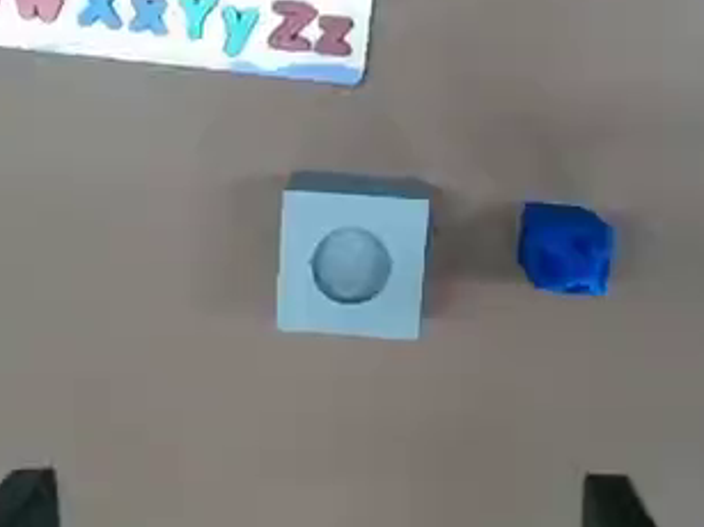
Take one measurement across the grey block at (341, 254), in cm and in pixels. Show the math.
Actual size ≈ 8.9 cm
Edges: (281, 250), (425, 260)
Size in the image = √((425 - 281)² + (260 - 250)²) = 144 px
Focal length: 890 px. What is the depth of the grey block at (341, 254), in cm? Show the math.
Distance = focal length · actual size / size in the image = 890 · 8.9 / 144 = 55.0 cm
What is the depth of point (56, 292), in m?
0.634
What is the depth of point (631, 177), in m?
0.622
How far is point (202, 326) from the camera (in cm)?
63.9
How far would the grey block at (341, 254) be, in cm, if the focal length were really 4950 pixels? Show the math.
Distance = focal length · actual size / size in the image = 4950 · 8.9 / 144 = 305.9 cm
